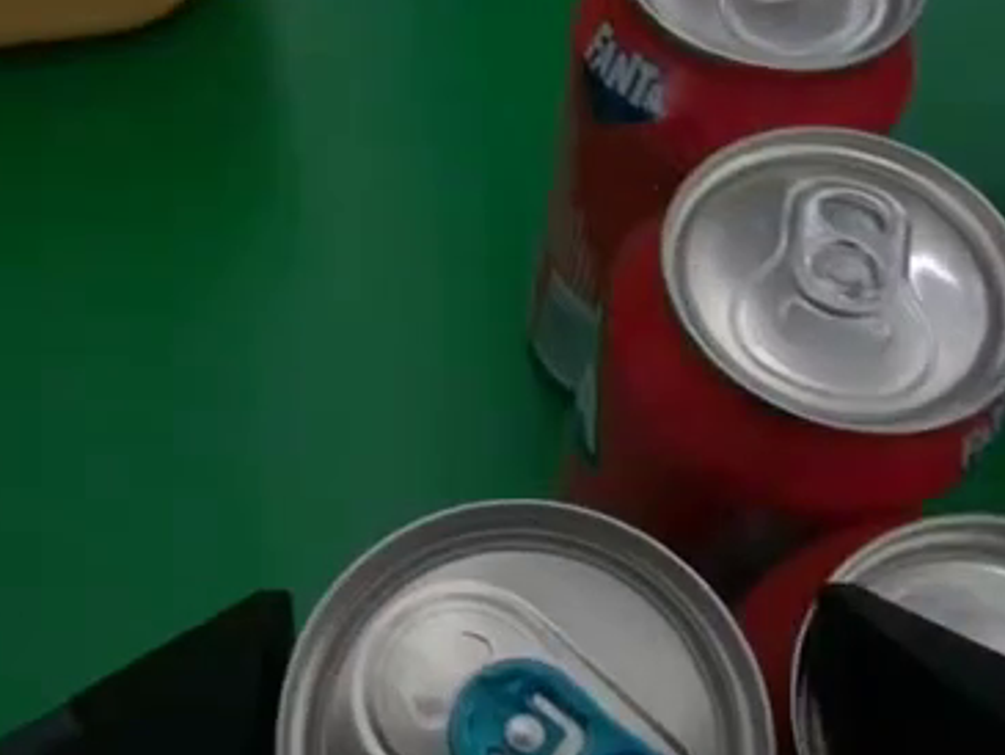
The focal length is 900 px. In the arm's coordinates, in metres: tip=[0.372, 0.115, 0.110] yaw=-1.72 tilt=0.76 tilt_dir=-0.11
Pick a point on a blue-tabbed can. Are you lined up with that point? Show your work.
Blue-tabbed can: pixel (527, 734)
Where the gripper would land if it went straight down: (532, 623)
Error right in the picture ≈ -0.002 m
Error up in the picture ≈ -0.015 m
Picture right, in the arm's axes = (cos(yaw), sin(yaw)) = (cos(-1.72), sin(-1.72)) = (-0.149, -0.989)
Picture up, in the arm's axes = (-sin(yaw), cos(yaw)) = (0.989, -0.149)
Move = error right × picture right + error up × picture up = -0.002 × (-0.149, -0.989) + (-0.015) × (0.989, -0.149) = (-0.015, 0.004) m
Target = tip + move = (0.372, 0.115) + (-0.015, 0.004) = (0.357, 0.119) m
Length of the move = √((-0.015)² + 0.004²) = 0.016 m
Lined up (within 0.02 m)? 0.016 < 0.02, so yes
